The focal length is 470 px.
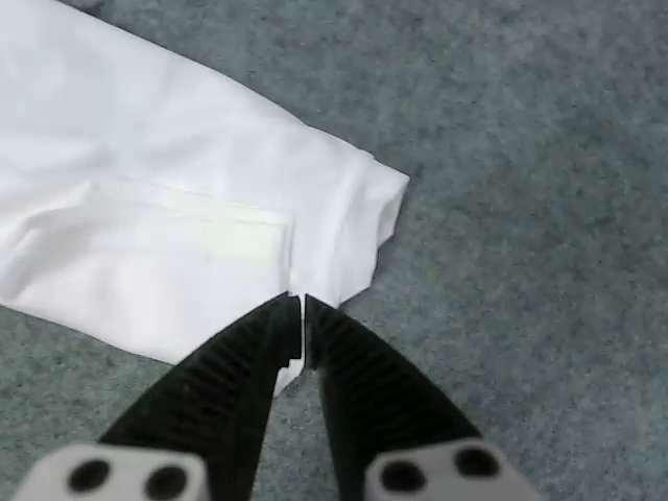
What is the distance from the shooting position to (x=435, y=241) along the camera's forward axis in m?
0.237

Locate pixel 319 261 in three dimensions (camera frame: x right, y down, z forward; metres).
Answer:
(-0.004, 0.008, 0.225)

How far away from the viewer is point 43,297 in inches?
8.43

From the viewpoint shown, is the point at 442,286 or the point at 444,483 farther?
the point at 442,286

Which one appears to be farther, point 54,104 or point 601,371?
point 601,371

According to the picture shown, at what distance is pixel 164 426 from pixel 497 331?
20.5 centimetres

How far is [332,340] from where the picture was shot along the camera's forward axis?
11.4 cm

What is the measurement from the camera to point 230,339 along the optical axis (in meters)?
0.112

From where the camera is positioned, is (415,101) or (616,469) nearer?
(415,101)

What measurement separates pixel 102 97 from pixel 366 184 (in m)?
0.121

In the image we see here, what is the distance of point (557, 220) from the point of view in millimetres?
244

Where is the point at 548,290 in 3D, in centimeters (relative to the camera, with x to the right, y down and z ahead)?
(11.6, 2.5, 25.1)

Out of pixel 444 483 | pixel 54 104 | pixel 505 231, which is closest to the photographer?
pixel 444 483

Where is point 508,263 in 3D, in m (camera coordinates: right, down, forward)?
(0.093, 0.010, 0.245)

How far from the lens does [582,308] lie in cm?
25.6

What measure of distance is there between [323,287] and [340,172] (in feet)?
0.181

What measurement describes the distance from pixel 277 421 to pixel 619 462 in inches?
8.05

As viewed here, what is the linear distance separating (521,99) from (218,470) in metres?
0.216

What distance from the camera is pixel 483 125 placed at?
22.9 centimetres

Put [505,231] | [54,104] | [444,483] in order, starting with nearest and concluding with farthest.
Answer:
[444,483]
[54,104]
[505,231]

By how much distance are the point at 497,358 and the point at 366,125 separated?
14.1 centimetres

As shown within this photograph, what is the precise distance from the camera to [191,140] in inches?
8.33

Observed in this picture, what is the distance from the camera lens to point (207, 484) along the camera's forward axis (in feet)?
0.238
